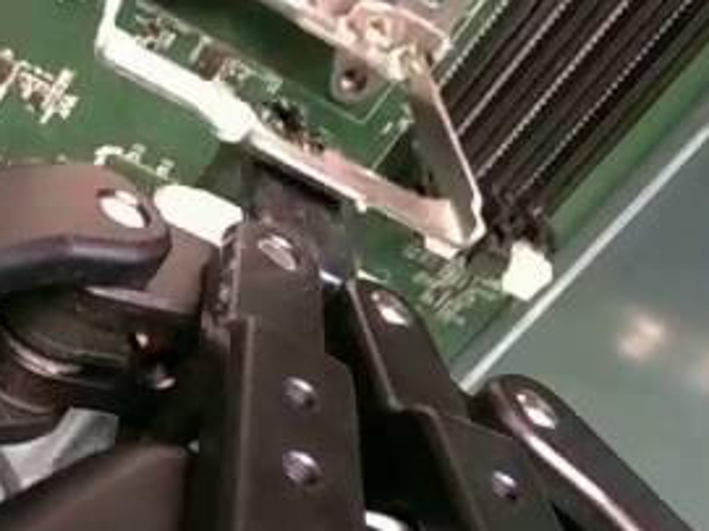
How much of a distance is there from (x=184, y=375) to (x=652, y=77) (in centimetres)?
13.8

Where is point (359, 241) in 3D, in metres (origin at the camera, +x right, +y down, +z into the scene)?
(0.001, -0.005, 0.225)

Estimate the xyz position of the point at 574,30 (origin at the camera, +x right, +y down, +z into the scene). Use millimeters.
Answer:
(41, -45, 204)

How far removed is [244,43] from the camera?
19.6cm

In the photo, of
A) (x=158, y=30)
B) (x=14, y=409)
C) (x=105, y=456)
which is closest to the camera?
(x=105, y=456)

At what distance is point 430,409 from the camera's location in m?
0.105

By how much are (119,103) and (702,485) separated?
0.124 m

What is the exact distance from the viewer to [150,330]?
11.1 cm

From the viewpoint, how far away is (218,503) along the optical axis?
76 mm

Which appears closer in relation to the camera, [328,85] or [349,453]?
[349,453]

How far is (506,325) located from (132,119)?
0.317 ft

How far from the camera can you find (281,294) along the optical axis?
11.5 cm

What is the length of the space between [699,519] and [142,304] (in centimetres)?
11.2

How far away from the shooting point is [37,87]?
193mm

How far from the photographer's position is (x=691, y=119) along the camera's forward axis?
220 mm

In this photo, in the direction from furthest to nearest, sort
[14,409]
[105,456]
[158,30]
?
1. [158,30]
2. [14,409]
3. [105,456]

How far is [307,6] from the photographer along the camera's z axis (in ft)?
0.613

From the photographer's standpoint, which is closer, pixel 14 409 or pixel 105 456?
pixel 105 456

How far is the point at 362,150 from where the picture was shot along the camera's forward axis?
0.701 feet

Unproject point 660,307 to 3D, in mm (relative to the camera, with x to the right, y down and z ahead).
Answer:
(57, 8, 208)

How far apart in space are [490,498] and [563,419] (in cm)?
3.4

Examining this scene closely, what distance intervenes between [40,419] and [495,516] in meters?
0.047
